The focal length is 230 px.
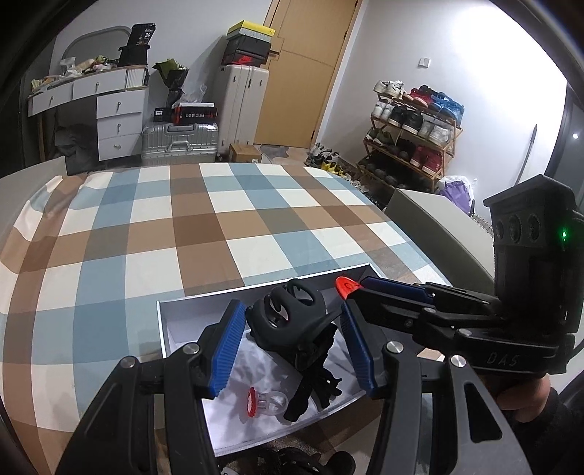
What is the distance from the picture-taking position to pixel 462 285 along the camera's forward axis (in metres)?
0.355

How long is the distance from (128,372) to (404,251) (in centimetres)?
40.4

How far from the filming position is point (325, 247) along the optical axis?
0.313 meters

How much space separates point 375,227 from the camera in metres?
0.401

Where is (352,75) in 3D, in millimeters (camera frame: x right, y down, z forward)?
(604, -1774, 1728)

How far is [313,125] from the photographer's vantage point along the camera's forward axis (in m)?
2.173

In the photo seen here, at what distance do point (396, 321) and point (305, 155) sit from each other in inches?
88.02

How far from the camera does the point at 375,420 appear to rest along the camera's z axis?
5.72 inches

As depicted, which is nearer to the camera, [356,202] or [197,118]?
[356,202]

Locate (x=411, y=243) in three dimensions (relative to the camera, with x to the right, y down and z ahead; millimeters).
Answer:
(231, -12, 396)

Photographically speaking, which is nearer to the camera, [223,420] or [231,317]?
[231,317]

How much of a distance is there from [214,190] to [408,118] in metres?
1.392

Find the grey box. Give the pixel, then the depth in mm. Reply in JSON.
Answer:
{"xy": [172, 329], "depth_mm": 140}

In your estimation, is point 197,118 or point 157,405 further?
point 197,118

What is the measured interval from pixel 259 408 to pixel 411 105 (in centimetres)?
168.2

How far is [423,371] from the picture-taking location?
6.4 centimetres

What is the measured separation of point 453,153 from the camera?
1122mm

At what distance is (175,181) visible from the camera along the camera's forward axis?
351 millimetres
